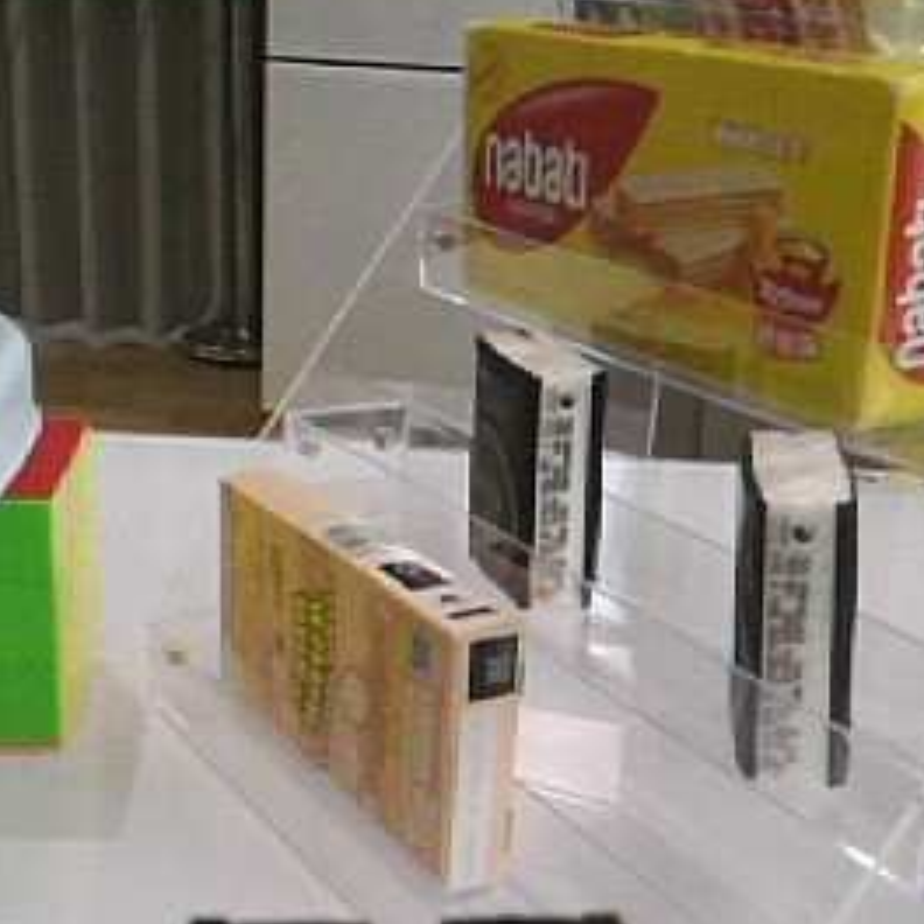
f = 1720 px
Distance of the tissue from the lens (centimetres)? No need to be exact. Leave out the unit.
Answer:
50
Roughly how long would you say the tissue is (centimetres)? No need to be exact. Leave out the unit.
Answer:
8
